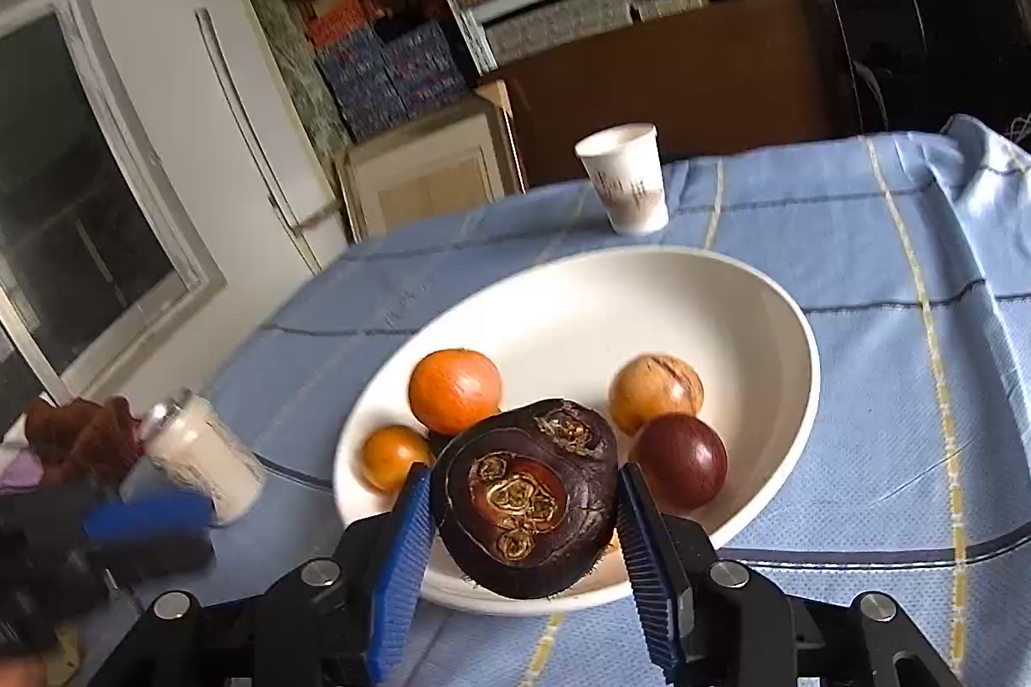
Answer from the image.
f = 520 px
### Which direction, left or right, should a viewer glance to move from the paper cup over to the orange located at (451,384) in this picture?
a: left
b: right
a: left

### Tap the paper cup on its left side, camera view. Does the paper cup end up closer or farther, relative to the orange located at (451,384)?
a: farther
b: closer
a: farther

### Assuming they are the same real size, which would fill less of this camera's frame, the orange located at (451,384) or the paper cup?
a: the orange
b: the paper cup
b: the paper cup

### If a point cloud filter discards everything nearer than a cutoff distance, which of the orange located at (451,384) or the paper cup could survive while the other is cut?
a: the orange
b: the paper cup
b: the paper cup

